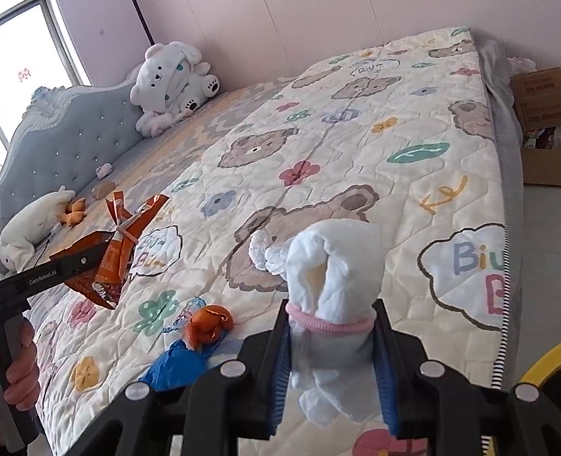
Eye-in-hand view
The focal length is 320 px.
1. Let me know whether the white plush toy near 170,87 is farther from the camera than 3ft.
Yes.
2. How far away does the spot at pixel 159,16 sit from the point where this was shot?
6.5ft.
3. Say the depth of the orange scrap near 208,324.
1.2ft.
